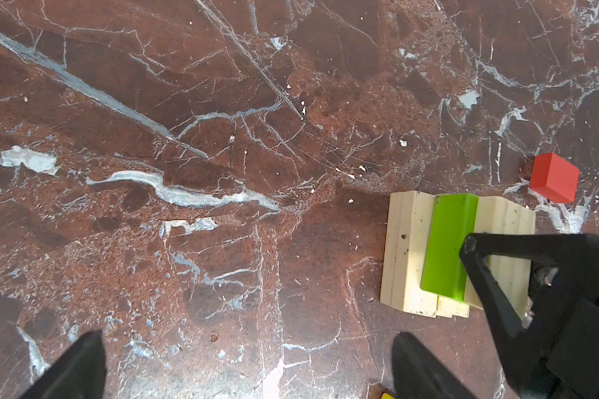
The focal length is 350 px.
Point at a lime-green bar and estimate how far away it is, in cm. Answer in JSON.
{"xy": [444, 274], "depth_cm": 21.5}
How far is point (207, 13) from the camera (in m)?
0.26
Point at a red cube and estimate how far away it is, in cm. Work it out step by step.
Position in the image: (555, 174)
Endpoints: (550, 199), (559, 156)
Size in the image = √((559 - 550)² + (199 - 156)²) = 44 px
True size ≈ 3.5 cm
Depth = focal length × true size / size in the image = 350 × 3.5 / 44 = 27.8 cm
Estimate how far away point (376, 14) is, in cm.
29.4
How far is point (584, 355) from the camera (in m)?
0.12
